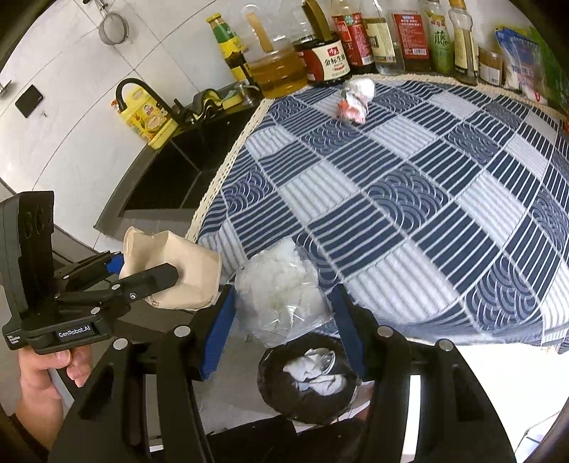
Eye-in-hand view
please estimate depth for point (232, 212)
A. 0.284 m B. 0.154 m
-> A
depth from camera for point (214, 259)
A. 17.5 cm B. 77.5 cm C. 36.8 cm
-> A
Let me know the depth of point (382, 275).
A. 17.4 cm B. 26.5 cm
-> A
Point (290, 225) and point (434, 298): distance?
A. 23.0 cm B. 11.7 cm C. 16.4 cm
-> C
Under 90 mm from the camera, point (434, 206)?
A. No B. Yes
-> A
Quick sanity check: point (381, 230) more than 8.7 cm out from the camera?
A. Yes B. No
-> A
